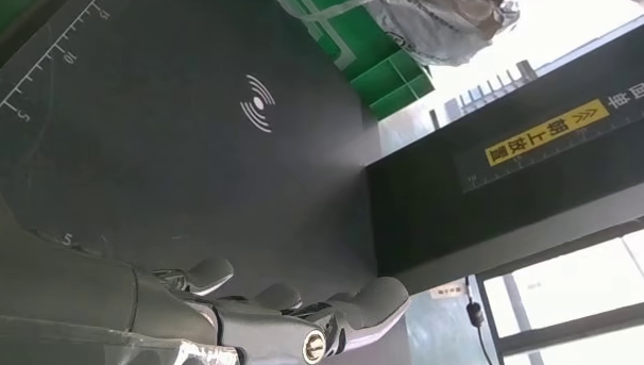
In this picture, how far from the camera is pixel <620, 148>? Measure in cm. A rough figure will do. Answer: roughly 33 cm
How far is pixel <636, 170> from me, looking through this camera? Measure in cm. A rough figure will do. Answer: roughly 32 cm
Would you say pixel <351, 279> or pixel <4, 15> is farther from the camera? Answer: pixel <351, 279>
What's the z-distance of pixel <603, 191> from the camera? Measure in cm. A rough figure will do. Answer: roughly 32 cm
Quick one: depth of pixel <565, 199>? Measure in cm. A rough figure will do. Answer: roughly 34 cm
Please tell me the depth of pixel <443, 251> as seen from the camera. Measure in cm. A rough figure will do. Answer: roughly 37 cm
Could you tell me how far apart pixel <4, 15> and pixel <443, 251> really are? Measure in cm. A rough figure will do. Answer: roughly 33 cm
